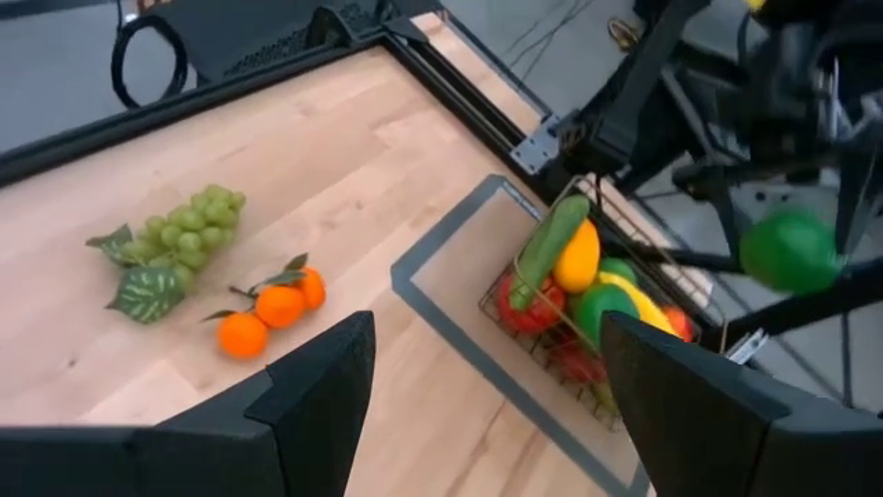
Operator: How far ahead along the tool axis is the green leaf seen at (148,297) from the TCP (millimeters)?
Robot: Measured along the approach axis, the fingertips are short of the green leaf seen at (148,297) by 239 mm.
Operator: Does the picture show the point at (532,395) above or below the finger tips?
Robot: In the picture, the point at (532,395) is below the finger tips.
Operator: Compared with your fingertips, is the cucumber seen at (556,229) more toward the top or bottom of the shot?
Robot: The cucumber seen at (556,229) is nearer the top of the shot than the fingertips.
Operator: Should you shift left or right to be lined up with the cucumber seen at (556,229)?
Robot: The side of the gripper that the cucumber seen at (556,229) is on is the right.
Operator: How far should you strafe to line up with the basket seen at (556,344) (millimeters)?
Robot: The side offset from the fingertips to the basket seen at (556,344) works out to 118 mm right.
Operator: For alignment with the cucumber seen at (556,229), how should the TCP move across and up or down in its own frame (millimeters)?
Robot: The in-plane displacement from the gripper axis to the cucumber seen at (556,229) amounts to 116 mm right and 95 mm down.
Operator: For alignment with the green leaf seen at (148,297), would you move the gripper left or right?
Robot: The side of the gripper that the green leaf seen at (148,297) is on is the left.
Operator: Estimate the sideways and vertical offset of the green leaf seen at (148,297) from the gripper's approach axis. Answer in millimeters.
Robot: Aligning the claw with the green leaf seen at (148,297) in gripper coordinates takes 260 mm left and 107 mm down.
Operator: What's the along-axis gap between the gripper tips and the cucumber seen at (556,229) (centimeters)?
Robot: Measured along the approach axis, the fingertips are short of the cucumber seen at (556,229) by 39.4 cm.
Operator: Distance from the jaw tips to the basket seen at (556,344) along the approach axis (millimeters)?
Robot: The axial distance from the jaws to the basket seen at (556,344) is 356 mm.
